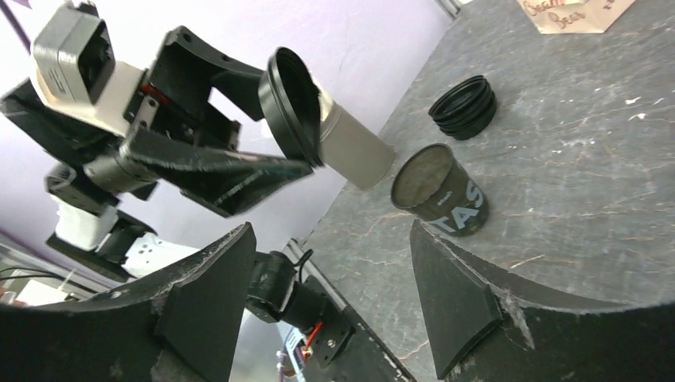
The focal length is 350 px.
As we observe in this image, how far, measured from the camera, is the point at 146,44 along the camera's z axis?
669 mm

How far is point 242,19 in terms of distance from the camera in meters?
0.72

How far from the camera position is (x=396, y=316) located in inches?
16.65

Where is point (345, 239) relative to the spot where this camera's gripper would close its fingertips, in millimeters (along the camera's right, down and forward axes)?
(19, 70, 488)

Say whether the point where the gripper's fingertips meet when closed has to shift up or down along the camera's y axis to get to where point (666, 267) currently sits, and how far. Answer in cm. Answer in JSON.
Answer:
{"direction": "down", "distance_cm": 3.7}

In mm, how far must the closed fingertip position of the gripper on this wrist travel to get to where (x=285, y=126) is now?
102

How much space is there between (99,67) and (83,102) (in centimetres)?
2.5

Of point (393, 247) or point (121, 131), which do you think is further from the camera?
point (393, 247)

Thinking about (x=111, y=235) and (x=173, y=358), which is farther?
(x=111, y=235)

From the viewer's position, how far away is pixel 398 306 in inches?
16.96

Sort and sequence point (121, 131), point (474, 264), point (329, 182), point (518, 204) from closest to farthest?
point (474, 264) < point (121, 131) < point (518, 204) < point (329, 182)

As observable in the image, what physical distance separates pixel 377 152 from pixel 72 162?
470 millimetres

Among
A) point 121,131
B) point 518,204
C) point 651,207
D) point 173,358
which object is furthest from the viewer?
point 518,204

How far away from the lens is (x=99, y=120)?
231mm

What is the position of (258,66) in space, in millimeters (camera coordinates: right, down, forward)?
(-170, -275, 751)

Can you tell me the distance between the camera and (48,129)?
0.879 feet

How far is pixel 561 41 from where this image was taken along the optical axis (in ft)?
1.54

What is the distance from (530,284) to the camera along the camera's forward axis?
0.08 m

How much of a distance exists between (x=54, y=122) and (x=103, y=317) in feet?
0.95

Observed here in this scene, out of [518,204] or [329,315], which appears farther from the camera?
[329,315]

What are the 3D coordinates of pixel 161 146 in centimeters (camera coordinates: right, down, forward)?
(-11.4, -3.0, 22.4)

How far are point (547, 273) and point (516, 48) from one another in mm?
400

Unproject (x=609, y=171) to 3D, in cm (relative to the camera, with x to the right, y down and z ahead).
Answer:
(25.3, -1.9, 31.5)

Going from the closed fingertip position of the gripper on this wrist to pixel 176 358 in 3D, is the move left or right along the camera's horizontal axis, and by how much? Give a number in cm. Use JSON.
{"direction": "left", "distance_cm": 3.5}

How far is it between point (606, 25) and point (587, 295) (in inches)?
13.53

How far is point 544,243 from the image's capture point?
32.5 centimetres
